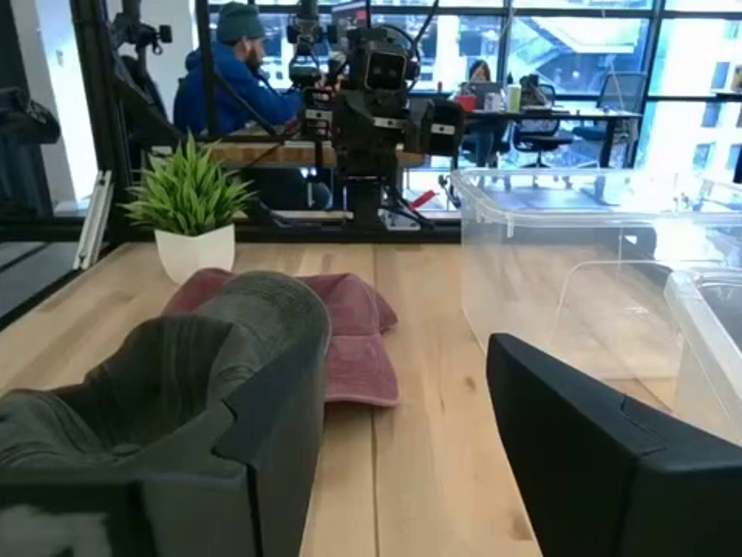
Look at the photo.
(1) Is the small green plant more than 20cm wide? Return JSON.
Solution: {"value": false}
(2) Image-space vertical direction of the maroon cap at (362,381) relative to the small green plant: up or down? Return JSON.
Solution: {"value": "down"}
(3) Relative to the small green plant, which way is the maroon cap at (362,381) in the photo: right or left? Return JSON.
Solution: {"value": "right"}
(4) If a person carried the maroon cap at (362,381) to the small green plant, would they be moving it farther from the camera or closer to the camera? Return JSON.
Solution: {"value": "farther"}
